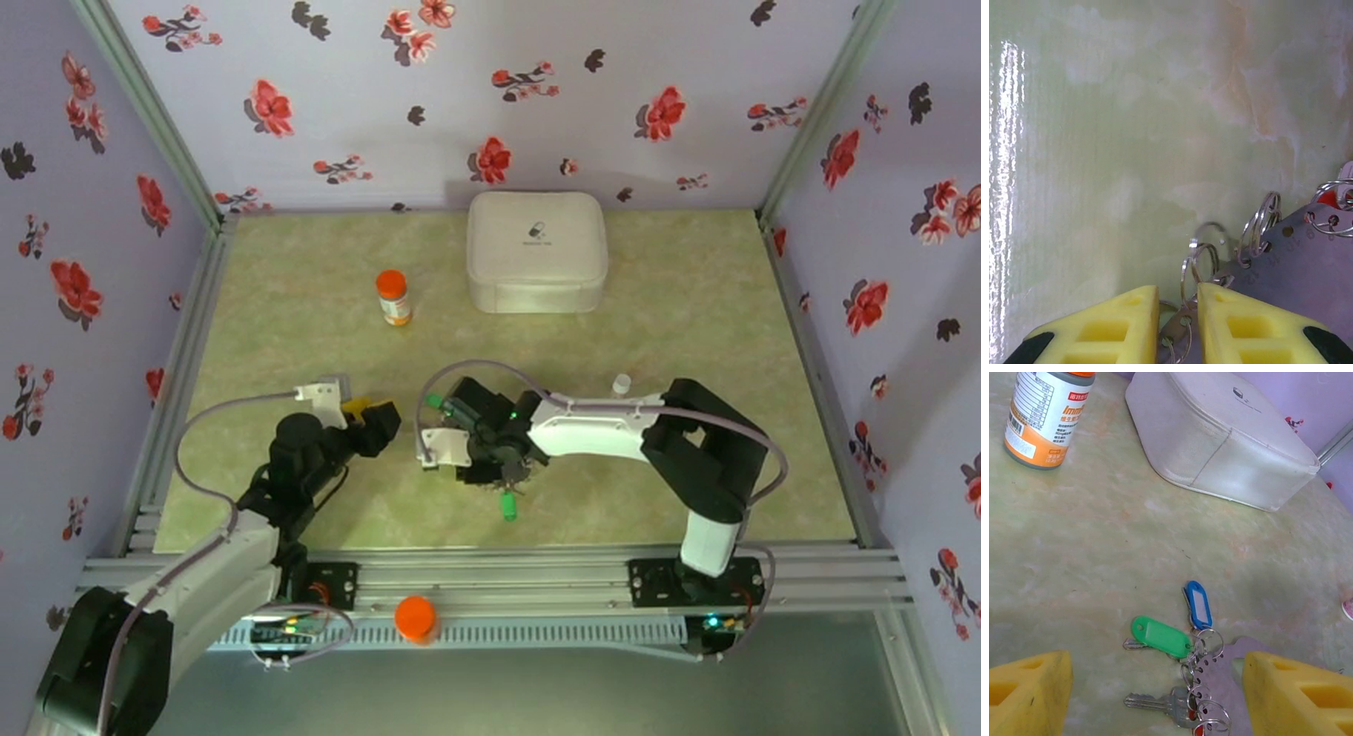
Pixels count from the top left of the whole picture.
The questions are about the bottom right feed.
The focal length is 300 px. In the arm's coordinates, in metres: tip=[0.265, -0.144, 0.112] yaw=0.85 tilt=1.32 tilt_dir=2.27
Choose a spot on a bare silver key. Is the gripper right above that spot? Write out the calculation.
Bare silver key: pixel (1158, 702)
Where the gripper would land: (1063, 722)
Gap right in the picture ≈ 0.057 m
Gap up in the picture ≈ 0.020 m
Picture right, in the arm's axes = (cos(yaw), sin(yaw)) = (cos(0.85), sin(0.85)) = (0.660, 0.751)
Picture up, in the arm's axes = (-sin(yaw), cos(yaw)) = (-0.751, 0.660)
Move = gap right × picture right + gap up × picture up = 0.057 × (0.660, 0.751) + 0.020 × (-0.751, 0.660) = (0.023, 0.056) m
Target = tip + move = (0.265, -0.144) + (0.023, 0.056) = (0.288, -0.088) m
Distance to move = √(0.023² + 0.056²) = 0.061 m
Lined up (within 0.02 m)? 0.061 ≥ 0.02, so no
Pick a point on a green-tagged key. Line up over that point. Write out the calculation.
Green-tagged key: pixel (1161, 636)
Where the gripper would land: (1063, 722)
Gap right in the picture ≈ 0.054 m
Gap up in the picture ≈ 0.061 m
Picture right, in the arm's axes = (cos(yaw), sin(yaw)) = (cos(0.85), sin(0.85)) = (0.660, 0.751)
Picture up, in the arm's axes = (-sin(yaw), cos(yaw)) = (-0.751, 0.660)
Move = gap right × picture right + gap up × picture up = 0.054 × (0.660, 0.751) + 0.061 × (-0.751, 0.660) = (-0.010, 0.081) m
Target = tip + move = (0.265, -0.144) + (-0.010, 0.081) = (0.255, -0.063) m
Distance to move = √((-0.010)² + 0.081²) = 0.082 m
Lined up to begin with (within 0.02 m)? 0.082 ≥ 0.02, so no
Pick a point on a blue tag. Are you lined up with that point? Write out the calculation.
Blue tag: pixel (1197, 603)
Where the gripper would land: (1063, 722)
Gap right in the picture ≈ 0.090 m
Gap up in the picture ≈ 0.103 m
Picture right, in the arm's axes = (cos(yaw), sin(yaw)) = (cos(0.85), sin(0.85)) = (0.660, 0.751)
Picture up, in the arm's axes = (-sin(yaw), cos(yaw)) = (-0.751, 0.660)
Move = gap right × picture right + gap up × picture up = 0.090 × (0.660, 0.751) + 0.103 × (-0.751, 0.660) = (-0.018, 0.136) m
Target = tip + move = (0.265, -0.144) + (-0.018, 0.136) = (0.247, -0.008) m
Distance to move = √((-0.018)² + 0.136²) = 0.137 m
Lined up (within 0.02 m)? 0.137 ≥ 0.02, so no
